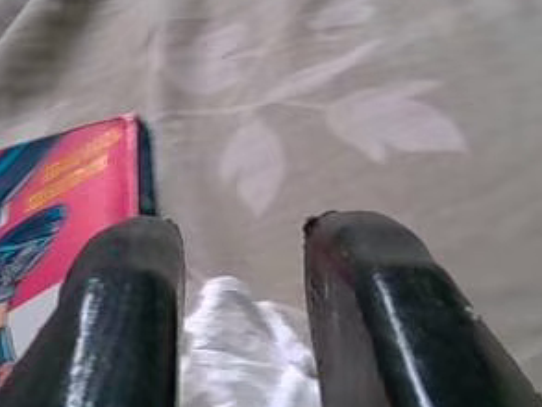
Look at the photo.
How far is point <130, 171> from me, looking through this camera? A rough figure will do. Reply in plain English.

From the viewpoint of this photo, point <130, 171> is 23 centimeters away.

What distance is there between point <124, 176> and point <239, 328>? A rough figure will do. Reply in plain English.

The real-world distance between point <124, 176> and point <239, 328> is approximately 8 centimeters.

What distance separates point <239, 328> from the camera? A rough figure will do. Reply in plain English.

Point <239, 328> has a depth from the camera of 17 centimeters.

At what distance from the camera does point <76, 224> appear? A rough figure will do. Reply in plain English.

Relative to the camera, point <76, 224> sits at a depth of 22 centimeters.

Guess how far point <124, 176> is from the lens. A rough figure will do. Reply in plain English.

Along the camera's viewing axis, point <124, 176> is 23 centimeters out.

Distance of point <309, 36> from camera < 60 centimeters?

Yes.

